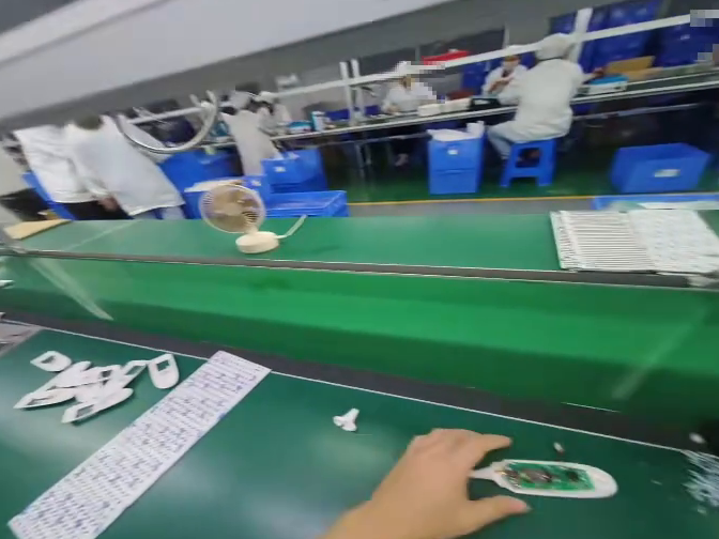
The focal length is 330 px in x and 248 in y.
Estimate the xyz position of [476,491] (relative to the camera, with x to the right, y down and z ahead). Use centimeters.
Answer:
(10.8, 26.9, 27.8)

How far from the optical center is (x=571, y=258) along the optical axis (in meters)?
0.665

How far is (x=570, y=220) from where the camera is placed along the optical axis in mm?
826

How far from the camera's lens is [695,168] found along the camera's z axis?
2.698 m

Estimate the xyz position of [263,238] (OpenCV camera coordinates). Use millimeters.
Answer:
(-268, -111, 933)

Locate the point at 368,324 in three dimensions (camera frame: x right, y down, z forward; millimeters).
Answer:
(17, 142, 629)

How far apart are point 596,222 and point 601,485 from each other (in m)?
0.722

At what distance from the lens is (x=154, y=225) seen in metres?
1.731

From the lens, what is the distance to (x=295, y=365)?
1.963 ft

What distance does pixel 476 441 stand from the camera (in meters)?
0.299

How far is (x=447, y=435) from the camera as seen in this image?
12.25 inches

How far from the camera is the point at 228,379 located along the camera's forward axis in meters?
0.479

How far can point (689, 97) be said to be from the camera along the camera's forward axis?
288.1cm
